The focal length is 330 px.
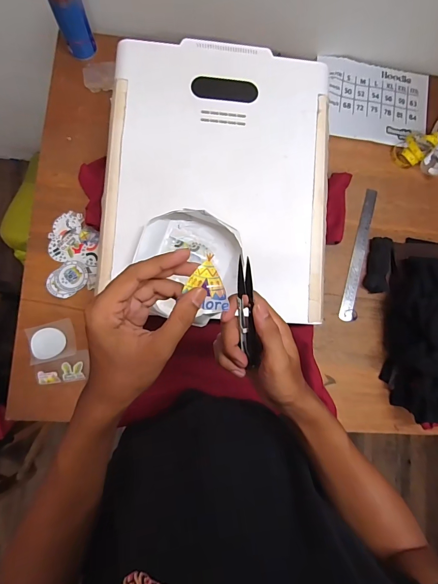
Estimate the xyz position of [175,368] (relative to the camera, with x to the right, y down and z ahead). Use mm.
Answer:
(-96, 170, 722)

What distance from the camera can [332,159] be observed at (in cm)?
80.4

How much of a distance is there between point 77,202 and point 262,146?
16.92 inches

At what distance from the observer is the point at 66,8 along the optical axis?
67.0 centimetres

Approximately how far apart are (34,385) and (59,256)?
10.96 inches

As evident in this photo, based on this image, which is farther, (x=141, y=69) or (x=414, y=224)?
(x=414, y=224)

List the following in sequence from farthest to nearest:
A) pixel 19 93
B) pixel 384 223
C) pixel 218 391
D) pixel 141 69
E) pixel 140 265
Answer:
1. pixel 19 93
2. pixel 384 223
3. pixel 218 391
4. pixel 141 69
5. pixel 140 265

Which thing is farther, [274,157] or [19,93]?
[19,93]

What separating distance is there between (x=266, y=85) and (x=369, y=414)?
722 mm

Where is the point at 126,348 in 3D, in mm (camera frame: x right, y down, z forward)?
(-77, 47, 270)

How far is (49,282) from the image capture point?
2.298 feet

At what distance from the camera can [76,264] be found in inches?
27.87

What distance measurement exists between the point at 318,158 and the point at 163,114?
0.968ft

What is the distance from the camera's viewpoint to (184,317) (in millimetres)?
277

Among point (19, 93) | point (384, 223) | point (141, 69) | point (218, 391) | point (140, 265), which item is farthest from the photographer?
point (19, 93)

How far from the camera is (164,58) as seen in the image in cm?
59.6

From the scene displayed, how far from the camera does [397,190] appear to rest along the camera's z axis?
0.796 m

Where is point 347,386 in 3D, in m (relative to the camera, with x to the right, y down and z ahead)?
(0.294, 0.216, 0.743)

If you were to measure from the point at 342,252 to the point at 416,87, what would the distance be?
1.587 ft

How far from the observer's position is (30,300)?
69.1 centimetres

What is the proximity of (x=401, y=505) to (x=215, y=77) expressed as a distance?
71.4cm

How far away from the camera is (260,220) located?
59.7 centimetres
